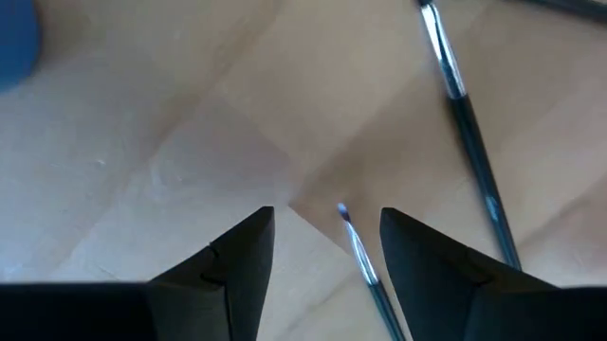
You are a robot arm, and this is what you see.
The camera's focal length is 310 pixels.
How would the gripper need to translate, in its own coordinates, for its tips to touch the thin paintbrush located at 374,283?
Right by 0.9 in; down by 1.6 in; forward by 0.6 in.
